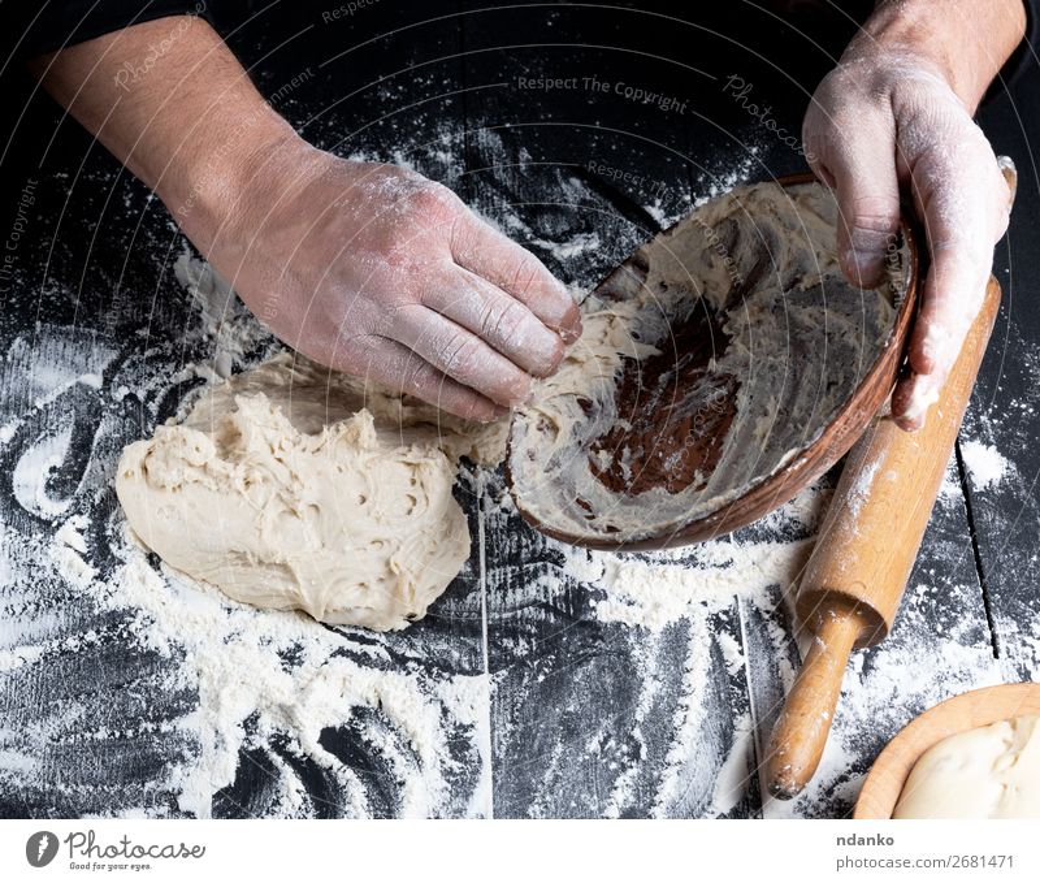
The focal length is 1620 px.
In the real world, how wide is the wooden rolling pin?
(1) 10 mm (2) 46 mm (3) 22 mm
(2) 46 mm
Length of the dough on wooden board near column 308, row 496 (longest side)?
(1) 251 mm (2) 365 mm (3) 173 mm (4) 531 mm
(3) 173 mm
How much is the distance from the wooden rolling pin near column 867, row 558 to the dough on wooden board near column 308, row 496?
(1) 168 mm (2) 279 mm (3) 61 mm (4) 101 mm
(2) 279 mm
